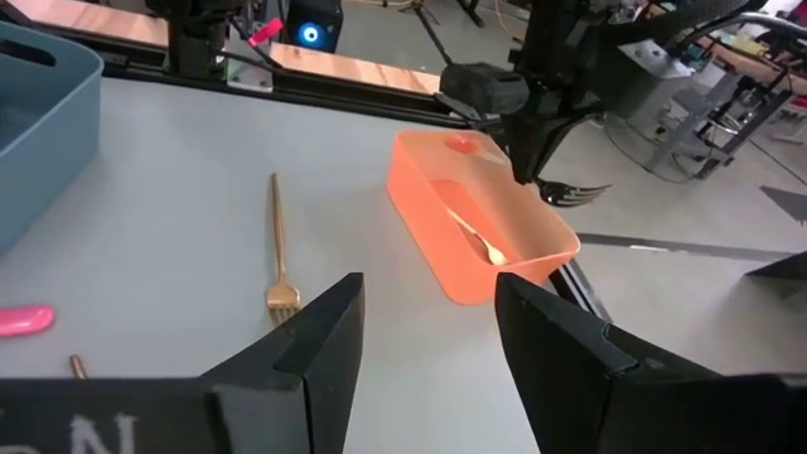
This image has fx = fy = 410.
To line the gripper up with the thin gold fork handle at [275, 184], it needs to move 13 cm left.
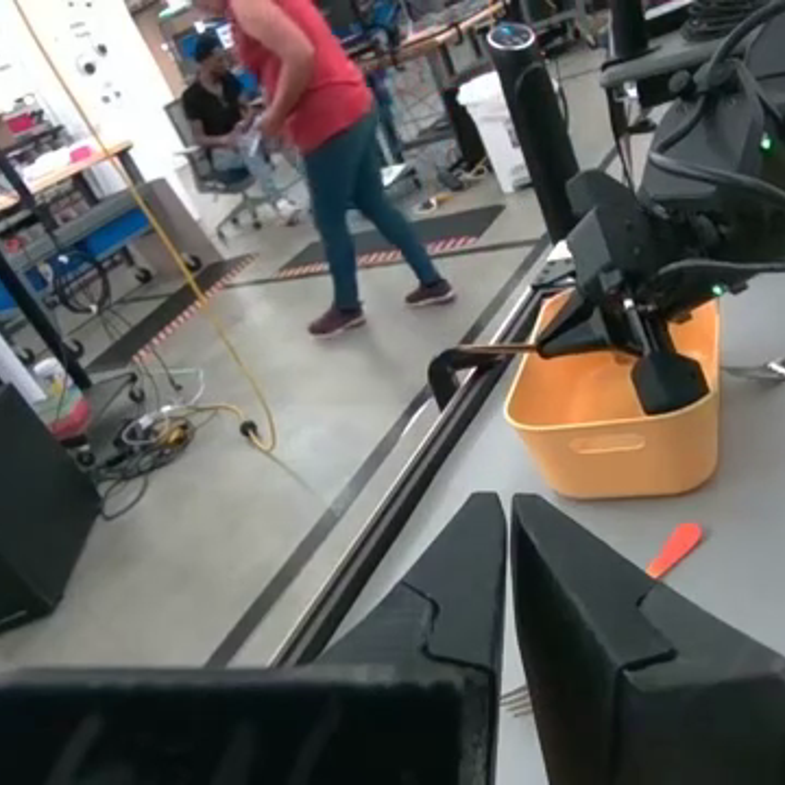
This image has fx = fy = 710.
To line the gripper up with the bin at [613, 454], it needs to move 10 cm right.
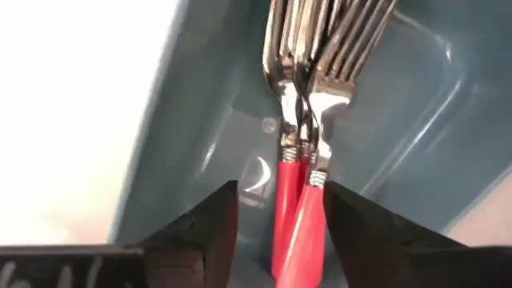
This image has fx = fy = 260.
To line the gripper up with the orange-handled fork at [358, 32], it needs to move 4 cm right.
